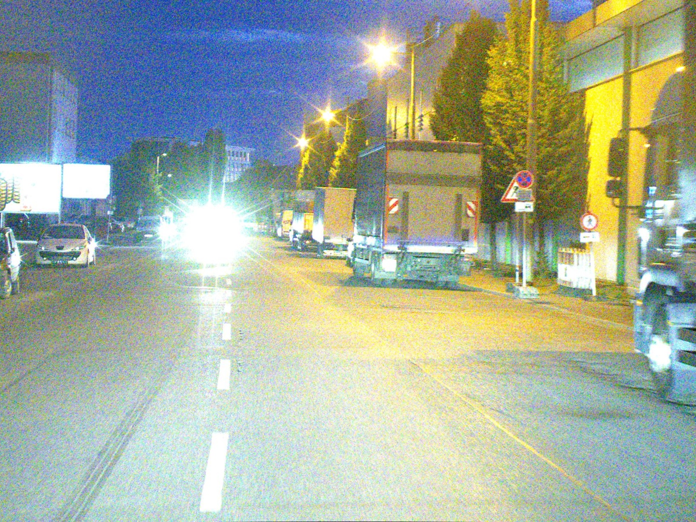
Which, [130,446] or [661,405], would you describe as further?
[661,405]

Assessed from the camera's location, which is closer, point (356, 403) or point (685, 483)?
point (685, 483)

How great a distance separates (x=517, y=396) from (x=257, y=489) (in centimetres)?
543

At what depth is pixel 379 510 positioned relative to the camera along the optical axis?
26.8 ft

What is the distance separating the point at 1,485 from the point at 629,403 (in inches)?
248

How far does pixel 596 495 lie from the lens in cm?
876

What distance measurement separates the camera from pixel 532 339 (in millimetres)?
20260

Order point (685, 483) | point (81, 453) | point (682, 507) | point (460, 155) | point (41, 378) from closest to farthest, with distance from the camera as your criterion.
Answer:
point (682, 507) < point (685, 483) < point (81, 453) < point (41, 378) < point (460, 155)

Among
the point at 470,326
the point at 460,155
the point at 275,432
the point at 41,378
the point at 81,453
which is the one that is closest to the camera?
the point at 81,453

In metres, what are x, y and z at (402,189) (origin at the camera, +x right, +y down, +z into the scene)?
(1.43, -1.87, 38.88)

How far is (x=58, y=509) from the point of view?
26.7 ft

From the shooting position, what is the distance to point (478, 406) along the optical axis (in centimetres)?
1293

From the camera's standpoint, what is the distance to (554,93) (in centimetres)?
4382

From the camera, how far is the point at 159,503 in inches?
327

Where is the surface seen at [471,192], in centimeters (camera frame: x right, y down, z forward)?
(325, -178, 3926)

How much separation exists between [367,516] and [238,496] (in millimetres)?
901

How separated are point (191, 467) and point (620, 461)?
2.84 metres

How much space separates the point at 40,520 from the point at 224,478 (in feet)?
5.04

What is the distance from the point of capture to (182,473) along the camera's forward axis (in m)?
9.32

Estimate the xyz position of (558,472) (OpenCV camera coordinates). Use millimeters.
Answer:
(1339, 1337, 9507)

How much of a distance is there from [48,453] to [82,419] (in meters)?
1.63

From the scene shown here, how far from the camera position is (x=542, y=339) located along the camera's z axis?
2029 centimetres

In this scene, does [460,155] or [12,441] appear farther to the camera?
[460,155]
